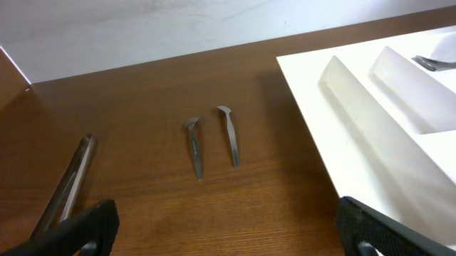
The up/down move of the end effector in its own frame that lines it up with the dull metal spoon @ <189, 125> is 8.7 cm down.
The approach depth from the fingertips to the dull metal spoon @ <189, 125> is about 26.5 cm.
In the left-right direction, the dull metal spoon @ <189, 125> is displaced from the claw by 6.4 cm left.
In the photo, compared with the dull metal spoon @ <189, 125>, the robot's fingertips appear lower.
